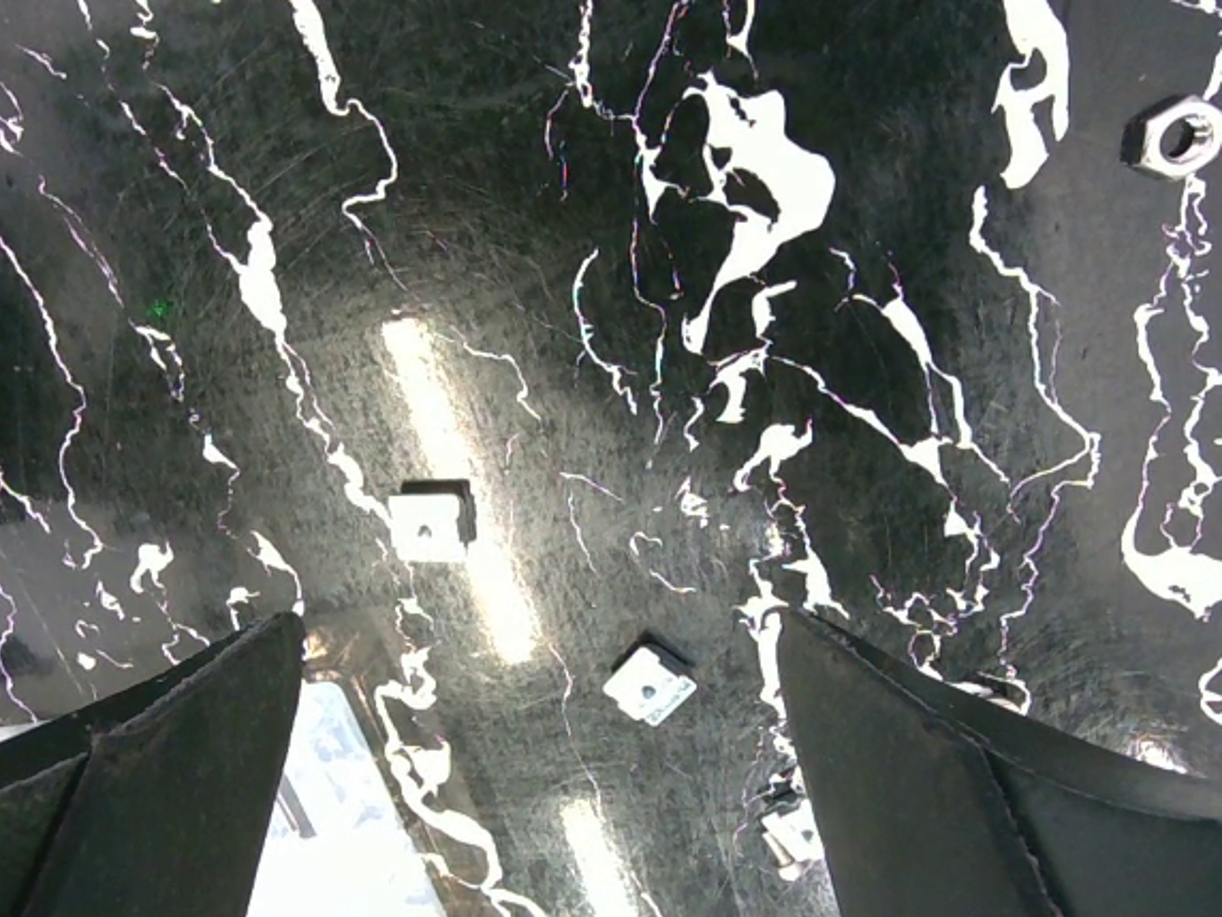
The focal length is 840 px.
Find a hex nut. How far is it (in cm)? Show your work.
Pixel: (1148, 150)
Endpoints: (1171, 99), (1171, 178)
Size in the image = 178 − 99 = 79 px
Physical size ≈ 1.4 cm
Depth = focal length × physical size ÷ size in the image = 840 × 1.4 ÷ 79 = 14.9 cm
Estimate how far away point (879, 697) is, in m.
0.105
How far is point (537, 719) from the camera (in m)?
0.256
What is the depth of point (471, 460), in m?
0.223
